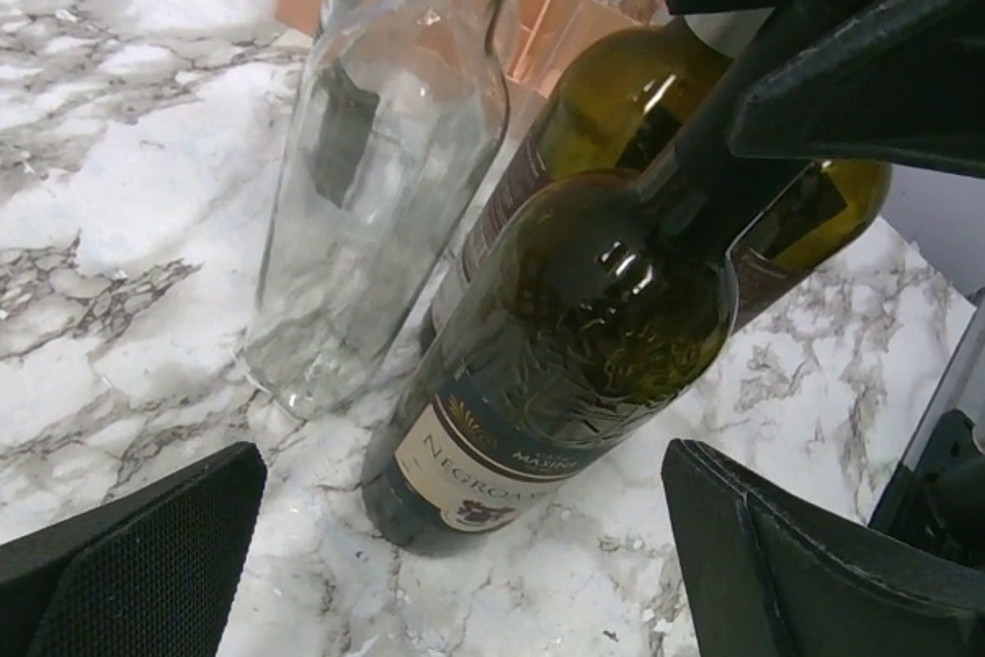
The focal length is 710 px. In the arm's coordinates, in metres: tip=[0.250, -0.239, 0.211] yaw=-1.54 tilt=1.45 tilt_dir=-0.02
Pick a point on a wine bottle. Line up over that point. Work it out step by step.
Wine bottle: pixel (636, 82)
Going straight down, the gripper lands at: (310, 644)
Gap right in the picture ≈ 0.056 m
Gap up in the picture ≈ 0.144 m
Picture right, in the arm's axes = (cos(yaw), sin(yaw)) = (cos(-1.54), sin(-1.54)) = (0.031, -1.000)
Picture up, in the arm's axes = (-sin(yaw), cos(yaw)) = (1.000, 0.031)
Move = gap right · picture right + gap up · picture up = 0.056 · (0.031, -1.000) + 0.144 · (1.000, 0.031) = (0.146, -0.052) m
New position = tip + move = (0.250, -0.239) + (0.146, -0.052) = (0.396, -0.291) m
Length of the move = √(0.146² + (-0.052)²) = 0.155 m
Lined up before moving (within 0.02 m)? 0.155 ≥ 0.02, so no
